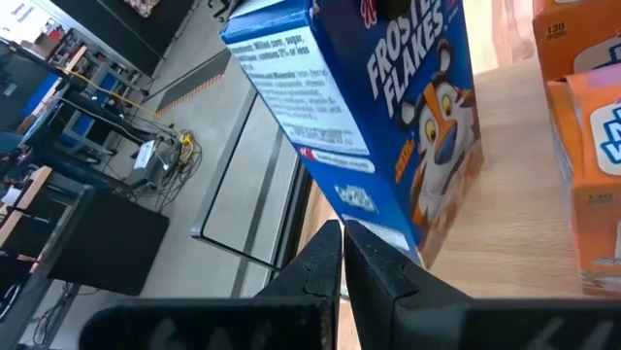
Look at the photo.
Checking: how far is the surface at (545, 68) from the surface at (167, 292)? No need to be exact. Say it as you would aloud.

Two hundred thirty-one centimetres

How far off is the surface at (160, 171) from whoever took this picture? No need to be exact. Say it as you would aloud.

Two hundred eighty-nine centimetres

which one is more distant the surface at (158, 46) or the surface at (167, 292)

The surface at (158, 46)

